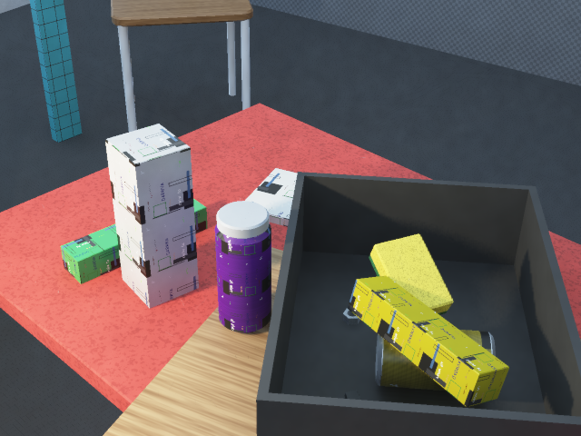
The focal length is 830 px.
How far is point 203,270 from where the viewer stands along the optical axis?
1.079 meters

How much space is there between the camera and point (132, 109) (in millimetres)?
2699

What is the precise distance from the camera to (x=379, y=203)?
3.474 feet

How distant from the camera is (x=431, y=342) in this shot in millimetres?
794

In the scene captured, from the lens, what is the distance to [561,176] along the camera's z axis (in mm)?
2674

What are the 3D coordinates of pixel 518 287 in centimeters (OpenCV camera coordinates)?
(29.1, 8.9, 105.1)

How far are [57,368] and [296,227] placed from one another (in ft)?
3.753

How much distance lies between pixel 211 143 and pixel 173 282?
409mm

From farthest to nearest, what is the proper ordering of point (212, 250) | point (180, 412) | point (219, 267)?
point (212, 250) → point (219, 267) → point (180, 412)

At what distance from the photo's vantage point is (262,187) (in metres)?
1.229

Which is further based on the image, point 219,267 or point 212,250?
point 212,250

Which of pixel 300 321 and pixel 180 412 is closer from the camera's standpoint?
pixel 180 412

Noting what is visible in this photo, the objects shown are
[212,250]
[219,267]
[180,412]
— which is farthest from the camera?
[212,250]

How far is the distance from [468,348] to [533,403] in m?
0.147

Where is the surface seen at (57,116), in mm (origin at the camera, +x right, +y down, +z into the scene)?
(-775, -337, 2771)

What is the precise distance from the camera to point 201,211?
1.137 m

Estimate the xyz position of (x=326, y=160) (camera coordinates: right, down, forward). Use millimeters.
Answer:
(58, -93, 1328)

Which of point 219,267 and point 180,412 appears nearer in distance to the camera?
point 180,412

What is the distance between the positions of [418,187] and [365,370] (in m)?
0.252

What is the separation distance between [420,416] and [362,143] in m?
2.175

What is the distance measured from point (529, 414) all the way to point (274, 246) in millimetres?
491

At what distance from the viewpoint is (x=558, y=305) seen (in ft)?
2.775

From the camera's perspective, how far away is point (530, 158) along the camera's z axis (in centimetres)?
277.3
